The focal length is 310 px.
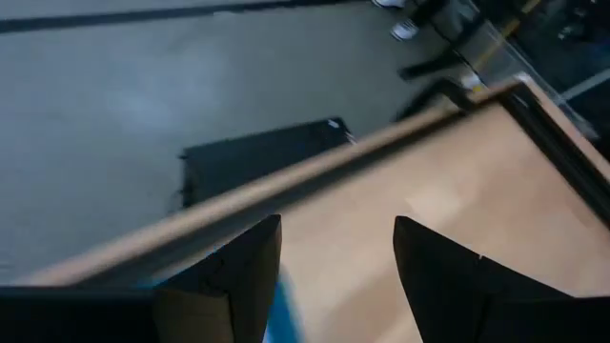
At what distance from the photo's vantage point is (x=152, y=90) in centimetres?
126.9

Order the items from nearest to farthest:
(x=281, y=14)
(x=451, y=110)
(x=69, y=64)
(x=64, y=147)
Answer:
(x=451, y=110)
(x=64, y=147)
(x=69, y=64)
(x=281, y=14)

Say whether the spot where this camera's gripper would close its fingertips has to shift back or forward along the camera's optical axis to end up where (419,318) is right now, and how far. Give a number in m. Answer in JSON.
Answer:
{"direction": "back", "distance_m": 0.024}

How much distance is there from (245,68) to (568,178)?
1.355 m

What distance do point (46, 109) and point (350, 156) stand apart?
1.228m

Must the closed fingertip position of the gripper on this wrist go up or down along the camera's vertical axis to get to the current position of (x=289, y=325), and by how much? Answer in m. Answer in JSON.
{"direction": "down", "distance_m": 0.086}

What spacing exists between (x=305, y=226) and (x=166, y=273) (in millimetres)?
130

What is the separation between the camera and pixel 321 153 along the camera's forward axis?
2.668ft

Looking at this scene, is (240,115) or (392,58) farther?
(392,58)

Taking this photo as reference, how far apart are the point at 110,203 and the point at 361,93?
1.337m

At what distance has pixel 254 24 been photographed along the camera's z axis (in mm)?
1691

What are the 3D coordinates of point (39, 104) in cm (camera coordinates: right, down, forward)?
(-94.4, -24.9, 107.4)

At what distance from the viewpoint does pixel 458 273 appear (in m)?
0.066

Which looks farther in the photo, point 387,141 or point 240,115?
point 240,115

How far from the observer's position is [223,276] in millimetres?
63

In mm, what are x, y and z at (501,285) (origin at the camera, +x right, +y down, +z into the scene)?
(38, 22, 60)

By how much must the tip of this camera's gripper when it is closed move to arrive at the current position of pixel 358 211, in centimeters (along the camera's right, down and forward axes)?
(4.6, 2.1, 22.9)

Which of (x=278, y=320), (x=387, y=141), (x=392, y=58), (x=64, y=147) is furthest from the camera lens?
(x=392, y=58)

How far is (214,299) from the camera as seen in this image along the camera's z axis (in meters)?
0.051

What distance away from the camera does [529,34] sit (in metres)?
2.679

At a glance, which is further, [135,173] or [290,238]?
[135,173]

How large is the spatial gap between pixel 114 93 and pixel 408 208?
1.259 meters

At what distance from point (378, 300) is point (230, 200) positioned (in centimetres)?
17.3

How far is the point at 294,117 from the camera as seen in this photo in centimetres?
148.7

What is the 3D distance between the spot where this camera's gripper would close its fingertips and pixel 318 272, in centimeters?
19.4

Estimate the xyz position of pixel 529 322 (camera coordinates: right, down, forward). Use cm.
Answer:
(3.5, 2.3, 4.8)

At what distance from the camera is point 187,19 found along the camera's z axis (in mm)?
1521
